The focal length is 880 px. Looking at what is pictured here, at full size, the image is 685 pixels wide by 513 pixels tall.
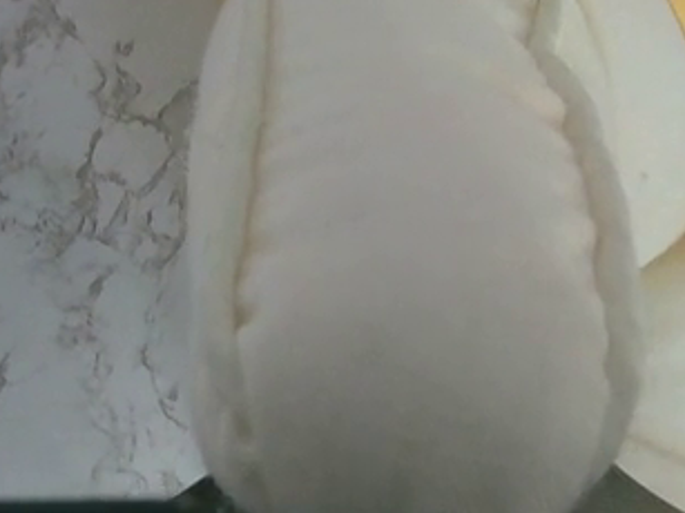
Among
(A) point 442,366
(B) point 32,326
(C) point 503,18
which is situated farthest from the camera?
(B) point 32,326

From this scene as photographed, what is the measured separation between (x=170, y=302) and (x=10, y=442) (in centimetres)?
4.5

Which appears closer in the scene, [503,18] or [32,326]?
[503,18]

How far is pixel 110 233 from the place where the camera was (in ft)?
0.656

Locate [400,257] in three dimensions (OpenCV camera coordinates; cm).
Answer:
(0.5, 0.0, 7.7)

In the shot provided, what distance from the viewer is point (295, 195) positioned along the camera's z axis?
8.3cm

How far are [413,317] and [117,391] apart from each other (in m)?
0.147

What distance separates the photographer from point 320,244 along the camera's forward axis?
0.079 metres

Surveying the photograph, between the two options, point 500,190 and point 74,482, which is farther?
point 74,482

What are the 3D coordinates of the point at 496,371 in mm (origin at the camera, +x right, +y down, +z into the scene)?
(13, 10, 73)

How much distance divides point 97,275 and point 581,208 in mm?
140

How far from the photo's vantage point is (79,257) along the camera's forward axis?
197mm

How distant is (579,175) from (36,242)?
137mm

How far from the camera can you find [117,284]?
203 mm

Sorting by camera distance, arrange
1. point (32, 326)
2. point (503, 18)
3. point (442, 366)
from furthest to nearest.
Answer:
point (32, 326) > point (503, 18) > point (442, 366)

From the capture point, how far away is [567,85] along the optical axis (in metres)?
0.094

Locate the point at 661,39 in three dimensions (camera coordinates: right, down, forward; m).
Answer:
(0.046, -0.031, 0.121)

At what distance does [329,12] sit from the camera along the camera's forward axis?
97mm

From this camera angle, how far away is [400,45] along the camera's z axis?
0.303 ft

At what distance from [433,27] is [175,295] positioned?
13.1 centimetres

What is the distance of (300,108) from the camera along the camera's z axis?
8.9cm

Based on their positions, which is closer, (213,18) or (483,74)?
(483,74)

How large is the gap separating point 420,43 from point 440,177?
19mm
